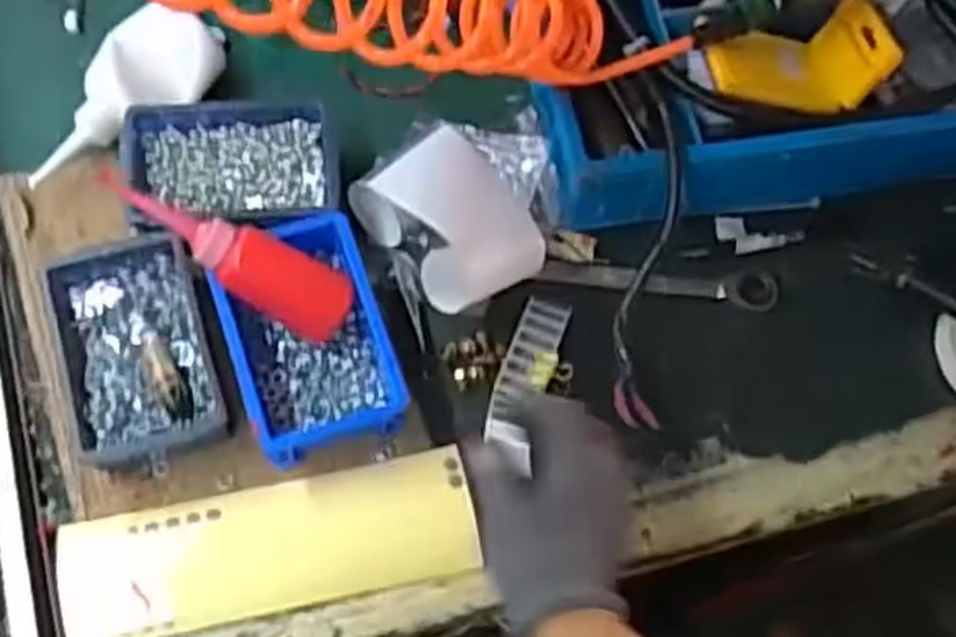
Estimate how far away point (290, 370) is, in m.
0.621
